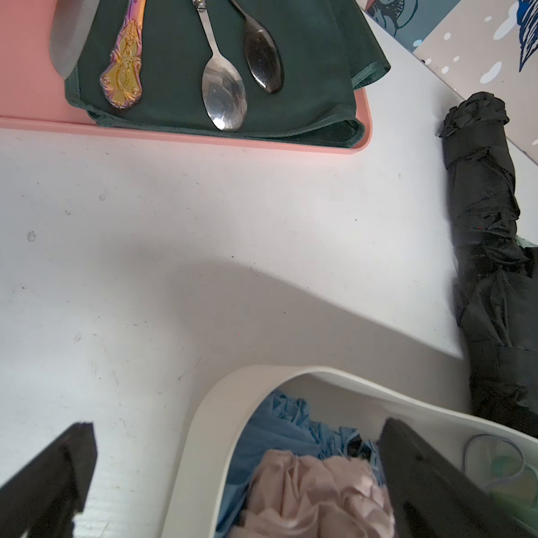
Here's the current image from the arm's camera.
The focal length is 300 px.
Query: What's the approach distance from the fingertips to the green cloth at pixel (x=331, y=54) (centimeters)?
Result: Estimated 26.5 centimeters.
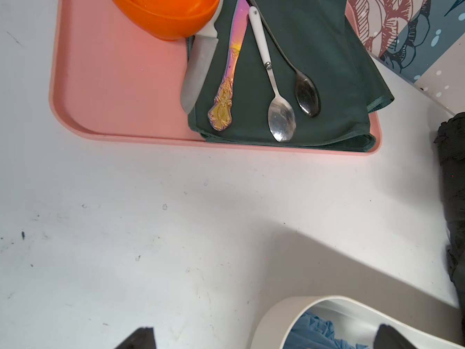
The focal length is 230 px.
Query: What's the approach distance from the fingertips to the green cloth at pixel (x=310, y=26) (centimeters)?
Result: Estimated 33.2 centimeters.
